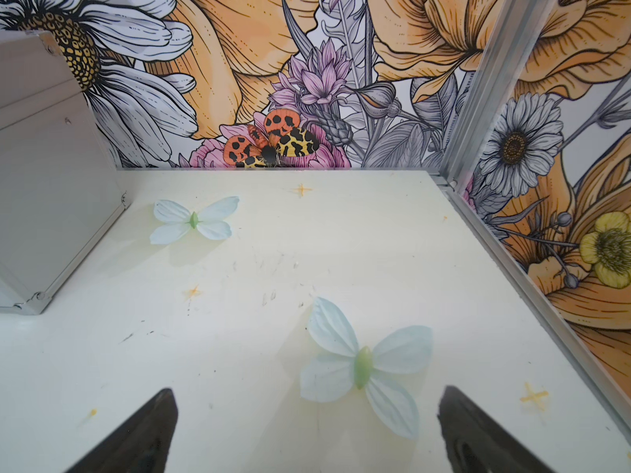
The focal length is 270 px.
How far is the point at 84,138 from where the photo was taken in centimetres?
25.7

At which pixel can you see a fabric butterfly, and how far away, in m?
(362, 364), 0.201 m

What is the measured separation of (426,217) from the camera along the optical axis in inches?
13.35

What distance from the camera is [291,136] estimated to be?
42.3 cm

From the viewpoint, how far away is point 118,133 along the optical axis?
389mm

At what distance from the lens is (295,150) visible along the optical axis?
438 mm

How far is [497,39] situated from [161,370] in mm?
517

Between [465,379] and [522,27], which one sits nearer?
[465,379]

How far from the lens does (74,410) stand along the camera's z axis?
0.546 feet

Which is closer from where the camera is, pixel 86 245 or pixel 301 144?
pixel 86 245

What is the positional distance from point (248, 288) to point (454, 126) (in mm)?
408

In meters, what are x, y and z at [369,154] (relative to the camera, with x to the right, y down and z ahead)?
(0.090, -0.128, 0.457)

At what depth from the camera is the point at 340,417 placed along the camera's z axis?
0.174 metres

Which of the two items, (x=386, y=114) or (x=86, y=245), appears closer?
(x=86, y=245)

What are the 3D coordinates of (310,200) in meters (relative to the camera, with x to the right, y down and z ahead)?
(-0.007, -0.043, 0.353)

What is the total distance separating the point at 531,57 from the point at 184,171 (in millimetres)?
480

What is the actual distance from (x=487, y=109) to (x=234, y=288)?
0.421 m

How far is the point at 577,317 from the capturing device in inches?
11.28
